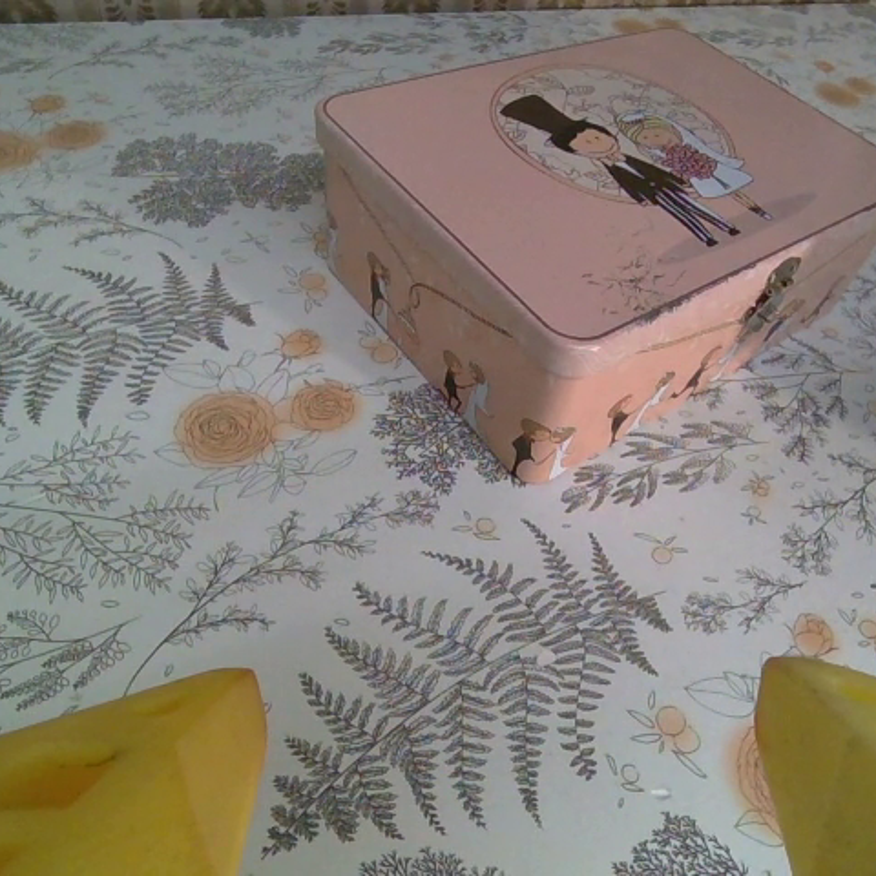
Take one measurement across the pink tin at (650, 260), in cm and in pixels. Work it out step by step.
Physical size ≈ 18.9 cm
Edges: (519, 57), (725, 375)
Apparent size = √((725 − 519)² + (375 − 57)²) = 379 px
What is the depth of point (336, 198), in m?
0.32
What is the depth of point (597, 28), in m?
0.61
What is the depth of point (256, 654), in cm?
24.3
